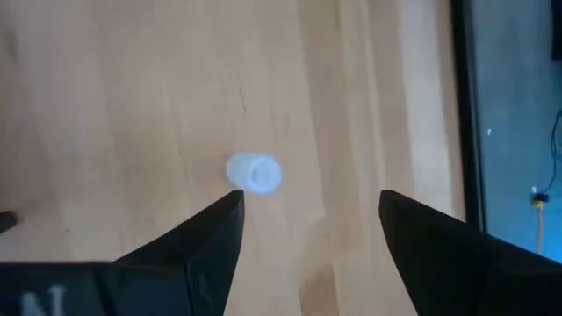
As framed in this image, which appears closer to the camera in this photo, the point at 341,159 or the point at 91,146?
the point at 91,146

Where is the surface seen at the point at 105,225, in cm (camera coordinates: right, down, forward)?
(-14.6, 5.5, 22.7)

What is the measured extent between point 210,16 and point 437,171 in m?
0.352

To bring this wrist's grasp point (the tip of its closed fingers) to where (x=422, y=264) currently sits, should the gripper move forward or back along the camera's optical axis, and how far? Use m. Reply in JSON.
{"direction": "back", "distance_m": 0.032}

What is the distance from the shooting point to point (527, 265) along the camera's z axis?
55 mm

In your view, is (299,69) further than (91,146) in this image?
Yes

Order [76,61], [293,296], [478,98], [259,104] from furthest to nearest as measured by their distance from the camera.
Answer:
[478,98] → [293,296] → [259,104] → [76,61]

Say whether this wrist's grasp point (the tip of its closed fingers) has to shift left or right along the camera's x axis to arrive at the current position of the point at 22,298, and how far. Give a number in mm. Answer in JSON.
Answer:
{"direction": "left", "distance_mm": 42}

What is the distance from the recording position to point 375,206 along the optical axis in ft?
1.148

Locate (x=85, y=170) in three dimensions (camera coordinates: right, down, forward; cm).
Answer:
(-15.7, 1.1, 22.0)

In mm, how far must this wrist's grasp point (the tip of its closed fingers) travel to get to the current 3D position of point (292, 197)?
192

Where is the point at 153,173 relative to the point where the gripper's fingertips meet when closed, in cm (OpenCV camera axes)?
(-12.3, -0.5, 13.2)

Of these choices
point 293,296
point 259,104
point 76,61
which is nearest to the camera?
point 76,61

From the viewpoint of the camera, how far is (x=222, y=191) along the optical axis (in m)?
0.267

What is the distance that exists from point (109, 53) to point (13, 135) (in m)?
0.090

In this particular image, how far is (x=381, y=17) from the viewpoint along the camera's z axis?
340 mm

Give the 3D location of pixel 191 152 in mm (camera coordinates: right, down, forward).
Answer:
(-83, -5, 254)

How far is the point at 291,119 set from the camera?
0.295 m

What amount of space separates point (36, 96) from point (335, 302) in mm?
350

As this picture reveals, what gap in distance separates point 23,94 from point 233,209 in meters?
0.212

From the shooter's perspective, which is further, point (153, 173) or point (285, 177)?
point (285, 177)

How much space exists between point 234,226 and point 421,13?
1.304 feet

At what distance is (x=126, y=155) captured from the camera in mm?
231

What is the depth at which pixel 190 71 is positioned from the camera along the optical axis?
9.84 inches

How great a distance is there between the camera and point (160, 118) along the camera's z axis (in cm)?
24.1

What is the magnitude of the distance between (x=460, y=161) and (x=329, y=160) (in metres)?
0.236

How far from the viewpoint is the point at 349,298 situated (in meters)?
0.340
